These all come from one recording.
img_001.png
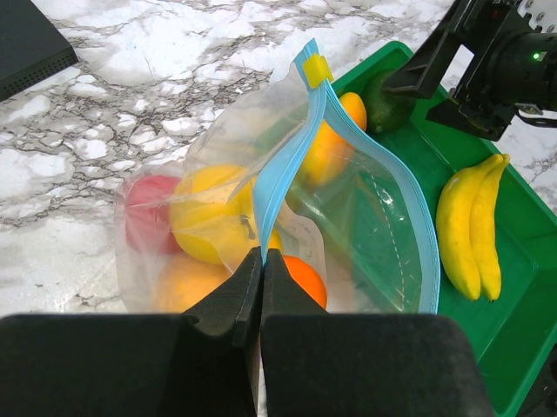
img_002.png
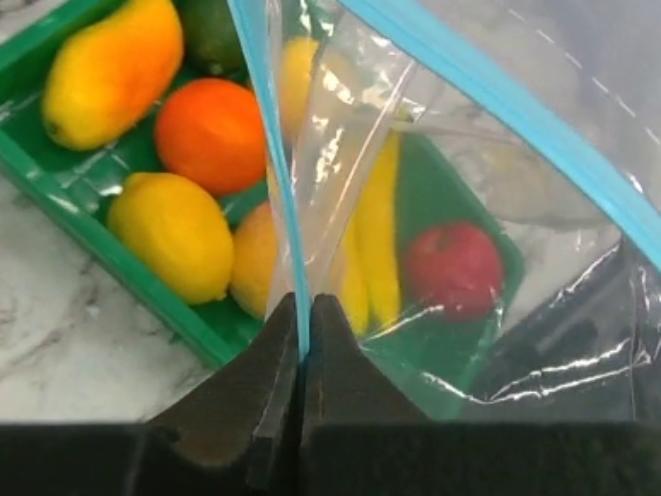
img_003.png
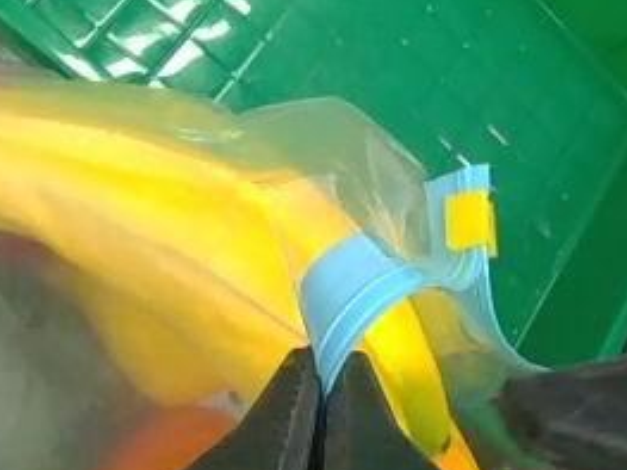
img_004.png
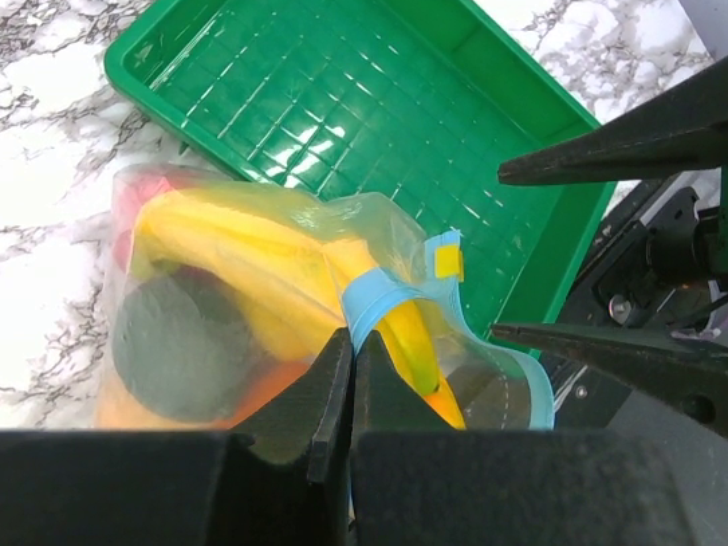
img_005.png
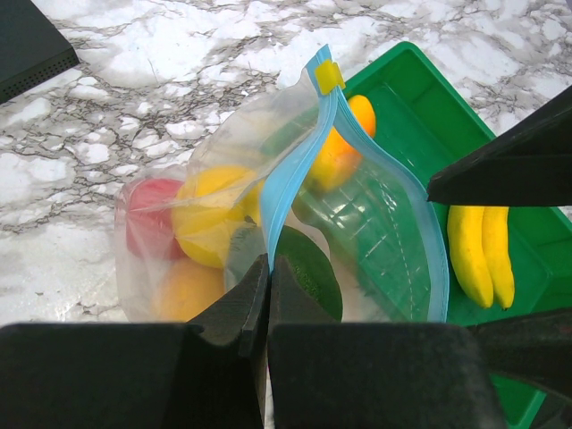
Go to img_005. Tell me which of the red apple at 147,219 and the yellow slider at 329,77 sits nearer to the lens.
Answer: The yellow slider
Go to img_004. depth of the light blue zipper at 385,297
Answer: Around 13.6 centimeters
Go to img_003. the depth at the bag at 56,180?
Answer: Around 22.0 centimeters
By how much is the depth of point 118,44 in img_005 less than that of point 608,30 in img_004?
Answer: 20.1 centimeters
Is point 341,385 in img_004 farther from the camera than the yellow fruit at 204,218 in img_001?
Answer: No
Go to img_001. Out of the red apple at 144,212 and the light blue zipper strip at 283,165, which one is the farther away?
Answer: The red apple
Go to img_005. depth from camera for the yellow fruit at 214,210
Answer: Around 23.4 centimeters
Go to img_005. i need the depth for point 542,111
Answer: Around 14.0 centimeters
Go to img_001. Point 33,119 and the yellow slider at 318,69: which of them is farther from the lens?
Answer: Point 33,119
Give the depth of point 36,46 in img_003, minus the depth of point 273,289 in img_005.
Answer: 23.8 centimeters
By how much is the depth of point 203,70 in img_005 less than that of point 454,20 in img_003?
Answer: 8.6 centimeters
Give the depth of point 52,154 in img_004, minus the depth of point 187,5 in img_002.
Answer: -7.5 centimeters
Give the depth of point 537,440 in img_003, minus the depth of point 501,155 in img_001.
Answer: -24.1 centimeters
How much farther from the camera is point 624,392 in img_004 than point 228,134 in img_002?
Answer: 11.4 centimeters
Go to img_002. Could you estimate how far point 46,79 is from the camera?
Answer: Around 41.1 centimeters
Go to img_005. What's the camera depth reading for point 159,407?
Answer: Around 3.0 centimeters
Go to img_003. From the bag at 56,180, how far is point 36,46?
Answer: Around 13.8 centimeters
